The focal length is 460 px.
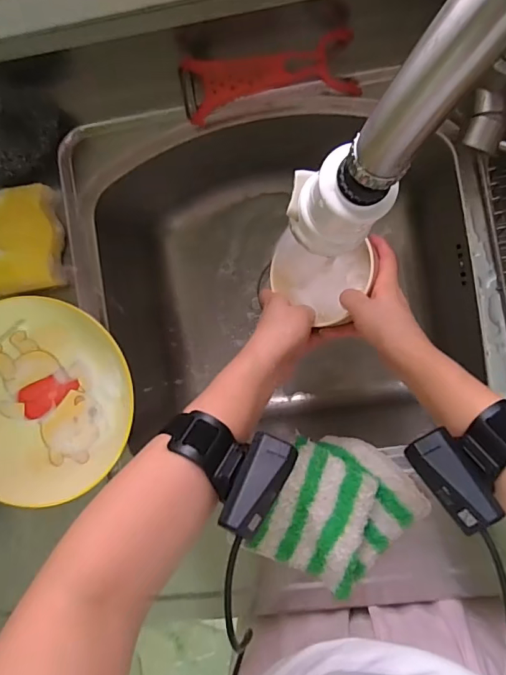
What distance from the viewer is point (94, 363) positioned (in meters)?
0.483

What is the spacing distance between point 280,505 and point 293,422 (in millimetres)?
185

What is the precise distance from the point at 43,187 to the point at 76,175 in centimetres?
4.0

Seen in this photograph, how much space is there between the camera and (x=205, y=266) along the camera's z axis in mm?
653

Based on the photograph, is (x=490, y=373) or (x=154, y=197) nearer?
(x=490, y=373)

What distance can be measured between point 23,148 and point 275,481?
384mm

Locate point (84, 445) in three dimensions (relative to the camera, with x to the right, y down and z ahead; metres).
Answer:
(-0.171, 0.109, 0.487)

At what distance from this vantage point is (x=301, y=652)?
1.360ft

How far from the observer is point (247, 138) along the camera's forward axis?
0.598m

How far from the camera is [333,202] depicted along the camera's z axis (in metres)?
0.217

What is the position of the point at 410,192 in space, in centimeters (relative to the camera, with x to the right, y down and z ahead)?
(20.7, -19.1, 57.5)

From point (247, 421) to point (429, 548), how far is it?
0.330m

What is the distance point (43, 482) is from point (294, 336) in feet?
0.999

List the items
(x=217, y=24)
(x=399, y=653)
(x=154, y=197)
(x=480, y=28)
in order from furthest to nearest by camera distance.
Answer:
(x=154, y=197) → (x=217, y=24) → (x=399, y=653) → (x=480, y=28)

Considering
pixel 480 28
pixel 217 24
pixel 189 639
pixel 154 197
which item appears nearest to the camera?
pixel 480 28

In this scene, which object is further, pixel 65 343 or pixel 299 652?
pixel 65 343

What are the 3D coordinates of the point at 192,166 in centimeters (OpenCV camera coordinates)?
(-8.1, -23.3, 61.0)

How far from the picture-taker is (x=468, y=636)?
1.349 feet

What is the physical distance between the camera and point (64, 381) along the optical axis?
19.12 inches

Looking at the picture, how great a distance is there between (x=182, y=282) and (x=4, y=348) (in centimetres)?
24.2

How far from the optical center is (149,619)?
1.354 meters

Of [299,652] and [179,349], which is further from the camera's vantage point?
[179,349]

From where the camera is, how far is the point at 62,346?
1.595 ft
